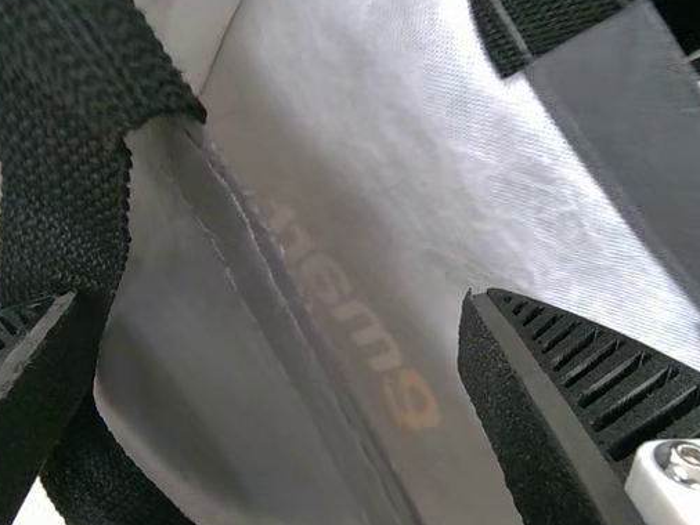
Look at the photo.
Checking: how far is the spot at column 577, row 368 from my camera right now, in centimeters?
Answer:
9
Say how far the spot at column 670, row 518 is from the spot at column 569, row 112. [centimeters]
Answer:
13
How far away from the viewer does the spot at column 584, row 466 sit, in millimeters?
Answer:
70
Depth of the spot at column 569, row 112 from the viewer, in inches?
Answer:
6
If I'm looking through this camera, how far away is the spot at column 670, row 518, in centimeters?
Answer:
6
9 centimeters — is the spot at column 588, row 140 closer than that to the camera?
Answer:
No
